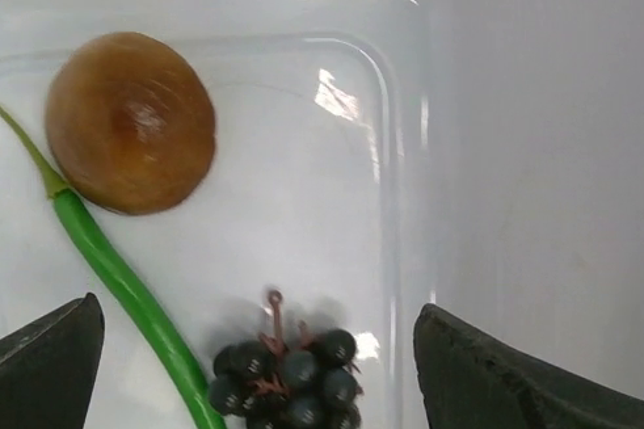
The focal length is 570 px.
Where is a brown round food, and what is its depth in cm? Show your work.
Location: (127, 106)
Edge pixels: (68, 62), (194, 188)
Apparent span = √((194 − 68)² + (188 − 62)²) = 178 px
Physical span ≈ 7.4 cm
Depth = focal length × physical span / apparent span = 570 × 7.4 / 178 = 23.7 cm
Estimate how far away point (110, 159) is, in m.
0.231
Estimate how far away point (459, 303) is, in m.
0.275
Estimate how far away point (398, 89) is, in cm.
25.6
